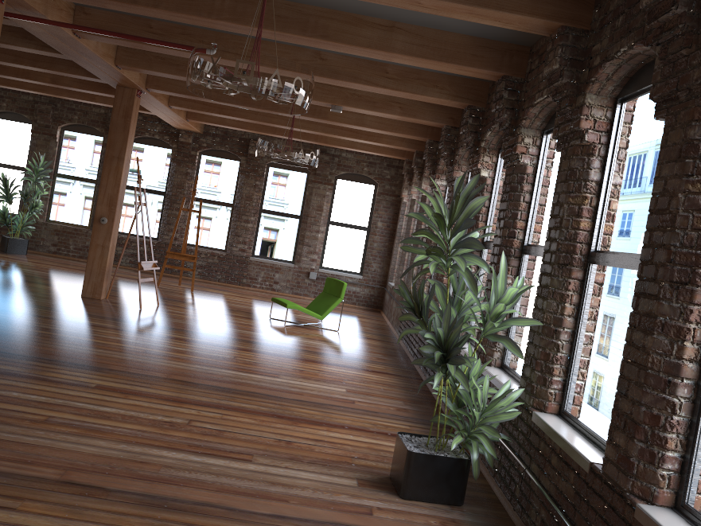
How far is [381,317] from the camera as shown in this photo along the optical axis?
560 inches

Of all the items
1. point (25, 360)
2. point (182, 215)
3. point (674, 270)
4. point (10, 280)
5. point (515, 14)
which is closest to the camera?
point (674, 270)

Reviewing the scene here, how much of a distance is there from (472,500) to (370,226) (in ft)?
35.8

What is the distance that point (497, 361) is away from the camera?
5.88m

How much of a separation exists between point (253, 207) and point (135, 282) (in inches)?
127

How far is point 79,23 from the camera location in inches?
282

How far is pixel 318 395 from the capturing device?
6.79 meters

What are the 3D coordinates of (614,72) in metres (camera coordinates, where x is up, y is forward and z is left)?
(1.13, 4.14, -1.57)

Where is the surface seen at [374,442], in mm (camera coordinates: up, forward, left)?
(-1407, 5556, -187)

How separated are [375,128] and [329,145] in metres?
3.08

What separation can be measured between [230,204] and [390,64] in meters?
8.47

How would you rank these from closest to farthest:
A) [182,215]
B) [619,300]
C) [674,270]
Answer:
[674,270] → [619,300] → [182,215]

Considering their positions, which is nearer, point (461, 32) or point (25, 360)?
point (461, 32)

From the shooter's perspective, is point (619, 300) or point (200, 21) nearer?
point (619, 300)

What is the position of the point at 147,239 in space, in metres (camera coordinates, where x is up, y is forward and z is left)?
(0.51, 15.12, 4.34)

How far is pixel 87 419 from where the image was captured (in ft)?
16.2

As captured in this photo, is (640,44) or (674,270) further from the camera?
(640,44)

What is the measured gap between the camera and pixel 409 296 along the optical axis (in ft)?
15.1

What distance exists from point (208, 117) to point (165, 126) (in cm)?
223

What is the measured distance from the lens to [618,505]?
3.12m

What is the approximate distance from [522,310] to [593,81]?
2016 mm

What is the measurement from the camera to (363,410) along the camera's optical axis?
651 cm

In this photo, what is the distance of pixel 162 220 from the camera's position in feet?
49.4
